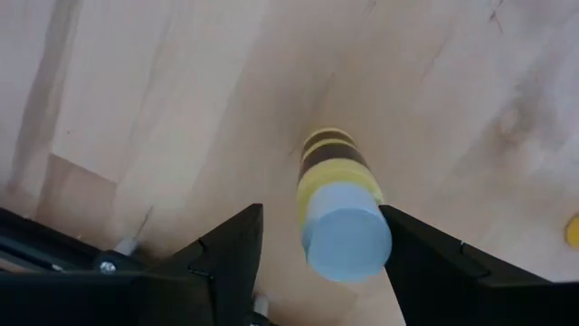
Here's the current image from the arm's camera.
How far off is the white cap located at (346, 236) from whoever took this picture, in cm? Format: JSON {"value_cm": 8.8}
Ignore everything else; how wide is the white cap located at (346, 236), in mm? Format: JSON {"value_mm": 26}
